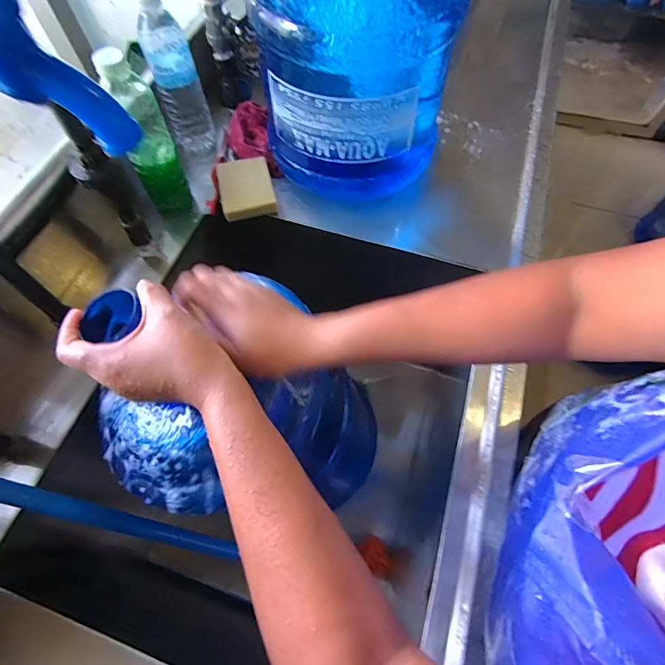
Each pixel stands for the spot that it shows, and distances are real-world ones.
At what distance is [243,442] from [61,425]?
458 mm

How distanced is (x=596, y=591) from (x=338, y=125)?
0.486 meters

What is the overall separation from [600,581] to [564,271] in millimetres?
217

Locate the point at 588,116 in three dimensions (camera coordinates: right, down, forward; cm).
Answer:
(121.3, -102.3, 189.3)

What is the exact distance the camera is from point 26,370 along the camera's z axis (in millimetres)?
536

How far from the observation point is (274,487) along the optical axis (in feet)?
0.866

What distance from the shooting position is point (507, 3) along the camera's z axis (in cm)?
88.9

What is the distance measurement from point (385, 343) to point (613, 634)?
21.5 cm

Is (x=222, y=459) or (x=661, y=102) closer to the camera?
(x=222, y=459)

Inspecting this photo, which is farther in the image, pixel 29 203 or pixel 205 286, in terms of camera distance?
pixel 29 203

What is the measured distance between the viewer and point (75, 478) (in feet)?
1.692

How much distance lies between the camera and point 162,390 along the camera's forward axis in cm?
29.1

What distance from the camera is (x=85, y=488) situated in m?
0.519

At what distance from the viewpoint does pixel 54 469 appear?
0.501m

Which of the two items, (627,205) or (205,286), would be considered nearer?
(205,286)

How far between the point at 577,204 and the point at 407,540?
64.74 inches

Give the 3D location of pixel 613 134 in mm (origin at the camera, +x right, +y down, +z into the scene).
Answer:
(1318, -929, 1878)

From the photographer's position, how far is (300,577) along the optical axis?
241mm

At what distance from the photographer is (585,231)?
1687 millimetres

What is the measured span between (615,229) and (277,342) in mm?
1901

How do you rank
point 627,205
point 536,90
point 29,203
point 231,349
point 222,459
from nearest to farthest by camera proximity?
point 222,459
point 231,349
point 29,203
point 536,90
point 627,205

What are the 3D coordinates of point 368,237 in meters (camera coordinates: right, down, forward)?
(0.052, -0.137, 0.576)

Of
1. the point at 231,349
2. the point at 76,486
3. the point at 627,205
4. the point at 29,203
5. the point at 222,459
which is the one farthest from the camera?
the point at 627,205
